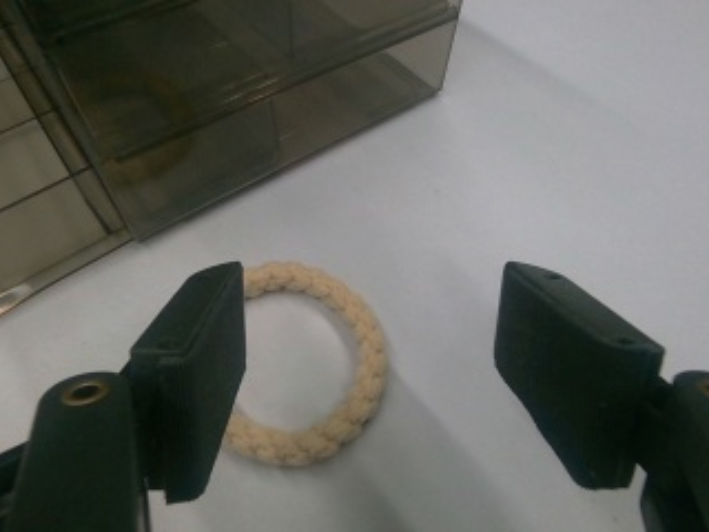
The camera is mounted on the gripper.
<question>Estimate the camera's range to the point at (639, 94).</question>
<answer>21.0 centimeters or so.</answer>
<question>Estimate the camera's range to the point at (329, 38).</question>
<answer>14.4 centimeters or so.</answer>
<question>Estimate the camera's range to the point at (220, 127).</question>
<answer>14.0 centimeters or so.</answer>
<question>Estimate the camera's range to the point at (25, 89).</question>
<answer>18.9 centimeters or so.</answer>
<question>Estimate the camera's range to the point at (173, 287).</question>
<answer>14.5 centimeters or so.</answer>
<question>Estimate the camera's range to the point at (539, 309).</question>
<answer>8.5 centimeters or so.</answer>
